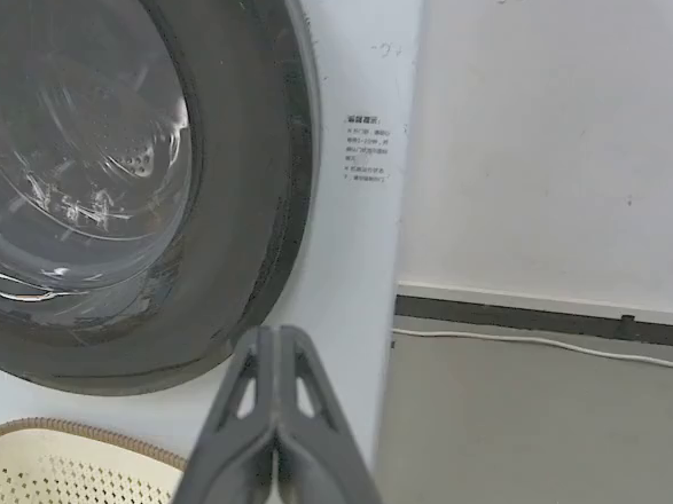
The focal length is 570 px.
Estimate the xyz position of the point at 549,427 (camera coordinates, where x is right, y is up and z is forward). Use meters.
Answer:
(0.311, -0.259, 0.841)

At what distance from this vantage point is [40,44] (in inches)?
17.50

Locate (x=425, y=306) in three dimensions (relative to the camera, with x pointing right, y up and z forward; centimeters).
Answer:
(16.4, -10.4, 107.3)

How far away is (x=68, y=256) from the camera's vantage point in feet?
1.725

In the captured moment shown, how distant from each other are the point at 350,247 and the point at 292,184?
86 millimetres

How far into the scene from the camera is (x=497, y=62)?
891 mm

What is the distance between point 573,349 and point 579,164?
31.6 centimetres

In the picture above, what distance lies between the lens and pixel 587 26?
855mm

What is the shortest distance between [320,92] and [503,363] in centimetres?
71.6

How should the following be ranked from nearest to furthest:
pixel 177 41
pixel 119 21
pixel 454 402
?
1. pixel 177 41
2. pixel 119 21
3. pixel 454 402

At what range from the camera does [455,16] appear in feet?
2.877

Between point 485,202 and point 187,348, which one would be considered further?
point 485,202

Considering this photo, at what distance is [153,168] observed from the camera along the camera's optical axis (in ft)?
1.552

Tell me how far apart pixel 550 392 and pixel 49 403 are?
0.739 meters

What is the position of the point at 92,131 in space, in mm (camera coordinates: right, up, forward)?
(-210, 105, 475)

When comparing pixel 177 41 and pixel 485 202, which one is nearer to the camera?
pixel 177 41

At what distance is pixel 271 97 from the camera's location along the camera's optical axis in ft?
1.199

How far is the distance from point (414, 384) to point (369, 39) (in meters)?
0.651

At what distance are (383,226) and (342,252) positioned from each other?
39 millimetres

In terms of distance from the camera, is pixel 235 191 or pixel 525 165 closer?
pixel 235 191

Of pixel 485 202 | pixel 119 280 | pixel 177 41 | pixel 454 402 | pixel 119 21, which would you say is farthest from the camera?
pixel 485 202

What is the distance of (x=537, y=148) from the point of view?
92.9 centimetres

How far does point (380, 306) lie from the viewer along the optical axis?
1.512ft
